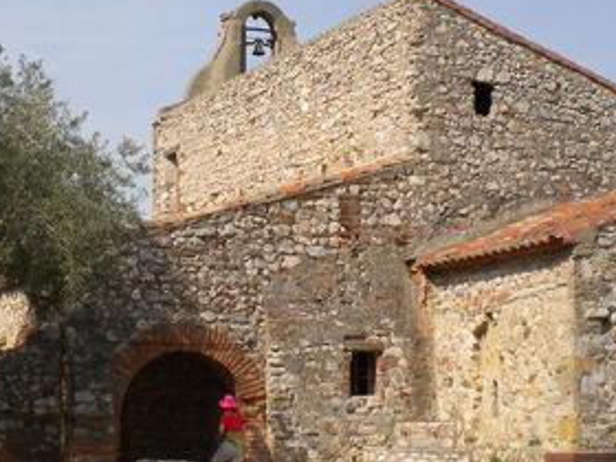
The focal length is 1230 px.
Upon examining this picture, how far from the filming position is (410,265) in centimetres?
1957

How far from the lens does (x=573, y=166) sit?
2147cm

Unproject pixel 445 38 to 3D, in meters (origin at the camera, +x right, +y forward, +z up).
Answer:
(2.28, 20.29, 3.20)

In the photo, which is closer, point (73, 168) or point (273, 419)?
point (73, 168)

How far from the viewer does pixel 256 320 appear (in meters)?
18.3

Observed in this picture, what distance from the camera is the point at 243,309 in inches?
718

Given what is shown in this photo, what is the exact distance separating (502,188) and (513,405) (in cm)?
473

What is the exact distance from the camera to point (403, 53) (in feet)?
66.1

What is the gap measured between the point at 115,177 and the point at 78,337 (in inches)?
100

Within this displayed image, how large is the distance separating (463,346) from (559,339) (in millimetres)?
2510

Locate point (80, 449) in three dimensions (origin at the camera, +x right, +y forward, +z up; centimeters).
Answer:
(-308, 1671, -295)

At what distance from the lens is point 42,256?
47.3 ft

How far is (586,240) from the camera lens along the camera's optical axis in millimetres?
15866

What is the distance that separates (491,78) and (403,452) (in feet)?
21.5

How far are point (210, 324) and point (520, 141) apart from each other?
6.55 metres

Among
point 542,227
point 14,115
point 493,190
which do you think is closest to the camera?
point 14,115

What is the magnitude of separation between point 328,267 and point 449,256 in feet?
6.23

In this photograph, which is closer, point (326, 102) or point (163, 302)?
point (163, 302)

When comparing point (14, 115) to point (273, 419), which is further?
point (273, 419)

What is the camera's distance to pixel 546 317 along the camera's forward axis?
16.5 metres

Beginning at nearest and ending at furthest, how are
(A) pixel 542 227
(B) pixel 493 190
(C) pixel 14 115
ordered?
(C) pixel 14 115, (A) pixel 542 227, (B) pixel 493 190

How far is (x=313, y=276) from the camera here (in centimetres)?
1885

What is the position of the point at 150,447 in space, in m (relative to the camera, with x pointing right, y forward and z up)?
(-2.88, 22.64, -3.96)
